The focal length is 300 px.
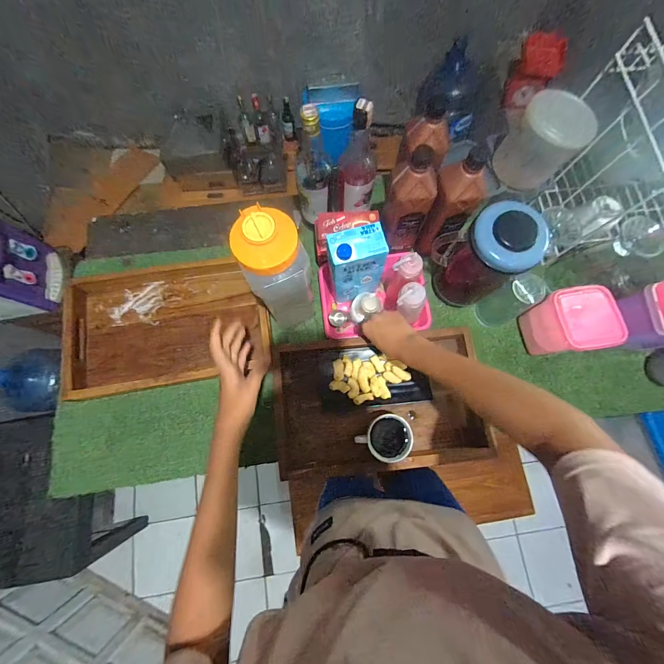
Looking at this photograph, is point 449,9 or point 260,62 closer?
point 449,9

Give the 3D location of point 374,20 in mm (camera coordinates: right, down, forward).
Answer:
(182, -1347, 1315)

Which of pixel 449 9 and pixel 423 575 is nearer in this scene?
pixel 423 575

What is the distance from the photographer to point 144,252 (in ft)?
2.363

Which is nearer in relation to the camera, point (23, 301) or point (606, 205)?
point (606, 205)

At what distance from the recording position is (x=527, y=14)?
1.247 metres

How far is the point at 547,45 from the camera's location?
1.231 metres

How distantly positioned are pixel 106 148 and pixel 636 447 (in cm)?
300.0

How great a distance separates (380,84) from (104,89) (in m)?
1.457

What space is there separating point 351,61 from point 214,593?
187.7cm

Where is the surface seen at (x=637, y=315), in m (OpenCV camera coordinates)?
(0.635, -0.035, 0.633)

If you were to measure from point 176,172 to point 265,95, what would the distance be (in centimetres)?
61.8

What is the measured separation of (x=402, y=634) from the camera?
0.225 metres

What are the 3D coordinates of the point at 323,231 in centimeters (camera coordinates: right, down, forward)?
(-1.8, -20.3, 61.7)

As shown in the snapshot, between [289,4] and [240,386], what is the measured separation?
1.703m

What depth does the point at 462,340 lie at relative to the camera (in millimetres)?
618

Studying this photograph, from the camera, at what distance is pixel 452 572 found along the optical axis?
29.0cm

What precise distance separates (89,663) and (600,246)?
2.003 metres

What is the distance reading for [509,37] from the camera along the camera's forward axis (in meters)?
1.312

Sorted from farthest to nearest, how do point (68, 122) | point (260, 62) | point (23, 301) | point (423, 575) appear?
point (68, 122)
point (260, 62)
point (23, 301)
point (423, 575)

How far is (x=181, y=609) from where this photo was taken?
0.321 m

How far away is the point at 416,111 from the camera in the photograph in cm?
158.8

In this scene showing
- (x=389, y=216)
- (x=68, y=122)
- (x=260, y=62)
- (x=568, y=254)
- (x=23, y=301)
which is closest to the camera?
(x=389, y=216)
